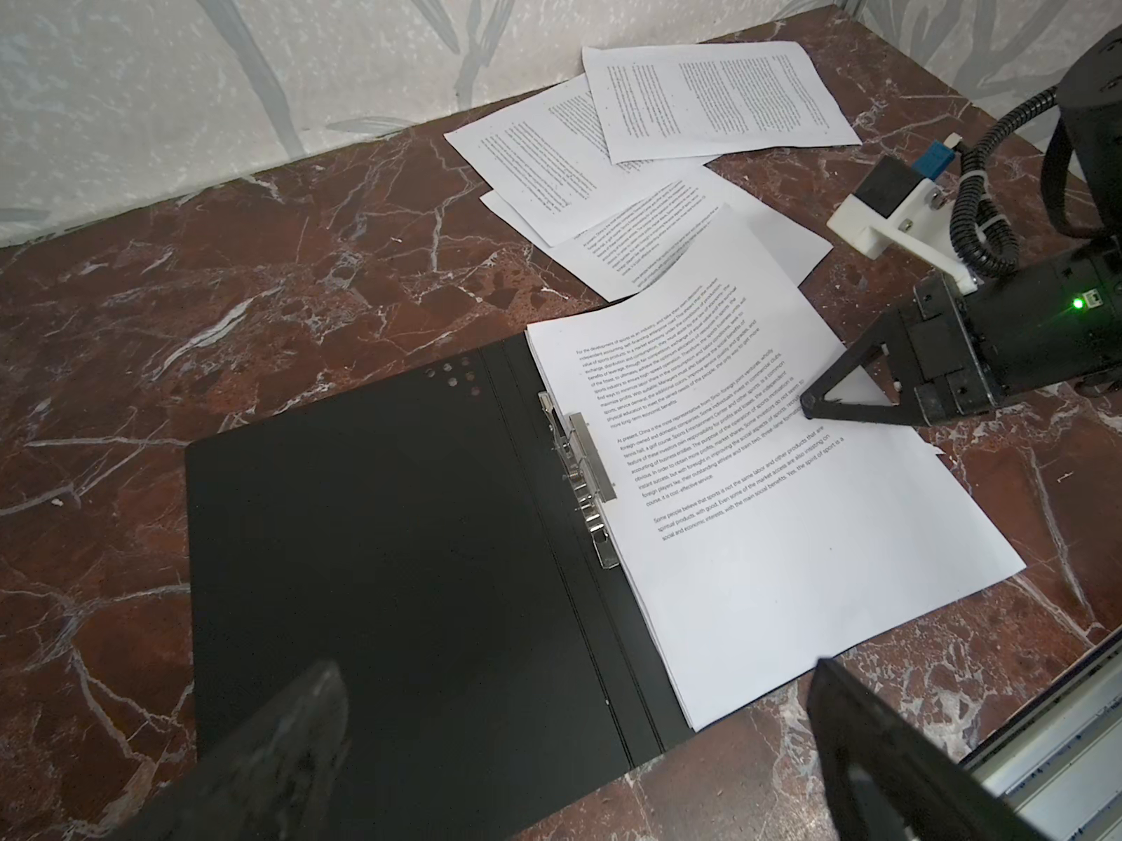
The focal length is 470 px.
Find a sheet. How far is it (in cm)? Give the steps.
Position in the image: (705, 97)
Edge pixels: (596, 105), (826, 88)
Apparent size = sqrt((826 - 596)^2 + (105 - 88)^2) = 231 px
True size: about 29.2 cm
Distance from the camera = focal length * true size / apparent size = 470 * 29.2 / 231 = 59.4 cm
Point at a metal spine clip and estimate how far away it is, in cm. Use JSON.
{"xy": [584, 468], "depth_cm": 35.5}
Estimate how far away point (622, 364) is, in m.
0.40
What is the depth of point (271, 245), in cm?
46.0
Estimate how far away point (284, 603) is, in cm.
31.4
